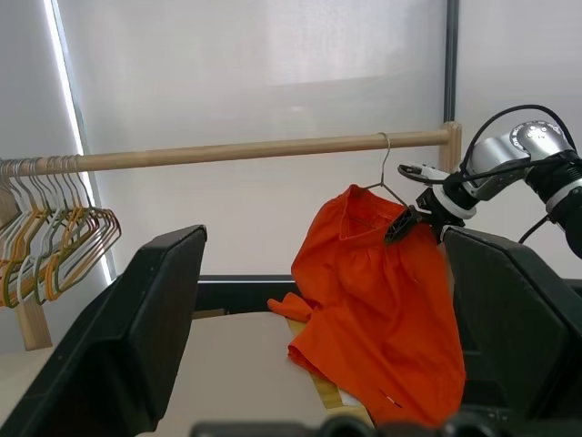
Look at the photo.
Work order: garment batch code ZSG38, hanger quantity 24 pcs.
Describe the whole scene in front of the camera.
A wooden rail runs across the view in front of pale panels, with a cluster of empty hangers at its left end. Toward the right, a bright orange garment is on a hanger, with a silver and black robot arm reaching to it. Two dark gripper jaws frame the view from the left and right, above a light-coloured surface.

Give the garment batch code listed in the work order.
The garment batch code is ZSG38.

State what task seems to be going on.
Hanging a garment on a rail

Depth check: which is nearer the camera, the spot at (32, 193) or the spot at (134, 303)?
spot at (134, 303)

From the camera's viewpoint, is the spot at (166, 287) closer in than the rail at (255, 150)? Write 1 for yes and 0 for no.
1

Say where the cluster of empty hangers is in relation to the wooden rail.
Hanging from its left end

